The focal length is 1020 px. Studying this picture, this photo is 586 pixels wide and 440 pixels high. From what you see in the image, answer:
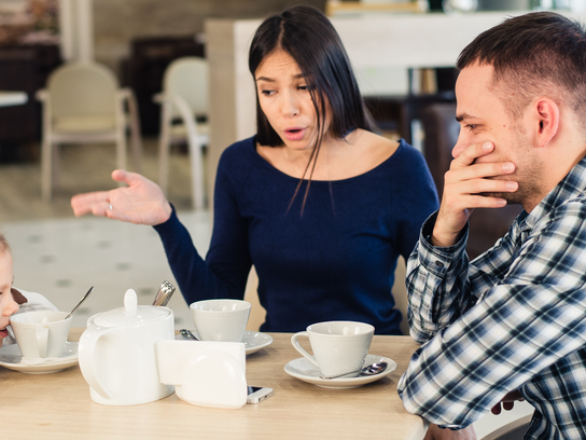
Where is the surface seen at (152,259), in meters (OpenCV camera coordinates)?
(-0.75, 0.21, 5.43)

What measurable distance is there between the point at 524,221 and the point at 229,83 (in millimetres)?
2834

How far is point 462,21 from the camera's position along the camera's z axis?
4.33 metres

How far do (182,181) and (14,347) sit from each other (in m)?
6.12

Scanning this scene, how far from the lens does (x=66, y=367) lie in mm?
1479

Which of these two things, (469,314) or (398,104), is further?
(398,104)

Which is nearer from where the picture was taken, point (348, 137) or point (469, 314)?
point (469, 314)

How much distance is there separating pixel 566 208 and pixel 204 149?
9441 millimetres

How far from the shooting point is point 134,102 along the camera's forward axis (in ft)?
23.3

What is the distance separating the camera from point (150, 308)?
1.36 m

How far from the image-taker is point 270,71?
191cm

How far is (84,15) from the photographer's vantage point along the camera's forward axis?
35.6 feet

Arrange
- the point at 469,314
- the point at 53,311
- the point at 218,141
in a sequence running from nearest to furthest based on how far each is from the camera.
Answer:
the point at 469,314 < the point at 53,311 < the point at 218,141

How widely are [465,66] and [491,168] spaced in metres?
0.15

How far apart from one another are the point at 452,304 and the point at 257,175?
67 centimetres

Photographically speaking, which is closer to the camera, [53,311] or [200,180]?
[53,311]

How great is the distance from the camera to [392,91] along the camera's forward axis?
4575mm

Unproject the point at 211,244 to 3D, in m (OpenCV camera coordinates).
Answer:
(-0.17, 0.05, 2.12)

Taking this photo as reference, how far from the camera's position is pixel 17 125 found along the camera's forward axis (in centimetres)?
898

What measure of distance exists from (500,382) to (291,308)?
81cm

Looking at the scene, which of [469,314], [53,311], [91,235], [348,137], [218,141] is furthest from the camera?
[91,235]

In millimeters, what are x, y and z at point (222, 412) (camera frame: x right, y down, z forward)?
(-88, 238, 1276)

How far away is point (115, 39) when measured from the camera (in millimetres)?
10993
